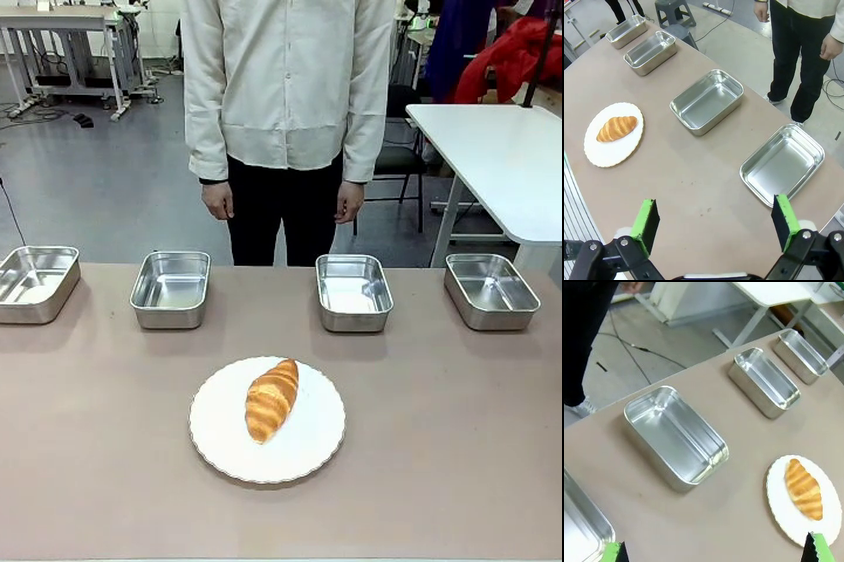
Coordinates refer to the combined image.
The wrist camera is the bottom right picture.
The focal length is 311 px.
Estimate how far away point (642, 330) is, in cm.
196.6
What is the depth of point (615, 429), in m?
0.551
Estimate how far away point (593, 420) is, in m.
0.538
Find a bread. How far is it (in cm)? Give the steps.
Location: (804, 489)
Endpoints: (792, 459), (816, 520)
Size in the image = √((816 − 792)² + (520 − 459)²) = 66 px
Actual size ≈ 14.8 cm
Distance from the camera = focal length × actual size ÷ size in the image = 311 × 14.8 ÷ 66 = 69.7 cm
